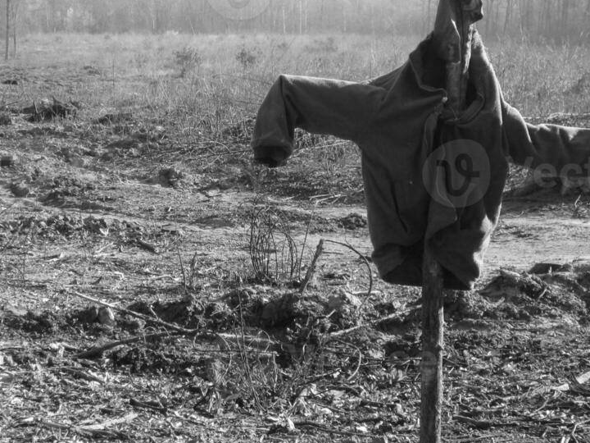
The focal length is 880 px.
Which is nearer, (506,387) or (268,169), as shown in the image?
(506,387)

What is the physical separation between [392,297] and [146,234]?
242 centimetres

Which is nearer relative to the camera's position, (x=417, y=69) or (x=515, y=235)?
(x=417, y=69)

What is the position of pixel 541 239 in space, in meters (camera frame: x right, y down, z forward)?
(2.06, 0.14, 7.56)

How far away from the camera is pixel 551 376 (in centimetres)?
453

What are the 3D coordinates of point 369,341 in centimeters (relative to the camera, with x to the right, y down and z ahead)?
(41, 66, 488)

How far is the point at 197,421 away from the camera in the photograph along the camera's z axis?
383cm

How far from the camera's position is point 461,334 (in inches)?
200

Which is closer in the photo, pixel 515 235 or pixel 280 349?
pixel 280 349

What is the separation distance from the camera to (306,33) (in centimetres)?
5606

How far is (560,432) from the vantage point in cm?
388

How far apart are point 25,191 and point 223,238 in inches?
108

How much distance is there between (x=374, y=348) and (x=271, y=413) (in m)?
1.00

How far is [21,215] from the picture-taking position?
290 inches

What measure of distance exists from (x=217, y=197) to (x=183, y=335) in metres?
4.75

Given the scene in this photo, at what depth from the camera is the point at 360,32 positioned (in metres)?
57.4

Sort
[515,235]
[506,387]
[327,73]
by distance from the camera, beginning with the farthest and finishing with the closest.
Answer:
[327,73] > [515,235] > [506,387]

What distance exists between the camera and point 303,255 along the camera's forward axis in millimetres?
6371

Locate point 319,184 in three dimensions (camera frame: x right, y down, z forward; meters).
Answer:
(0.27, -0.40, 9.68)

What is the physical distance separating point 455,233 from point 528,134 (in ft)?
1.30

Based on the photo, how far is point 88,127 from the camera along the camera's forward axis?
42.0ft

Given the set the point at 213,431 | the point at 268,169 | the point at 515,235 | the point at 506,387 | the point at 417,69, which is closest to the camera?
the point at 417,69

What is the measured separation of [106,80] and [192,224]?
13.6 m
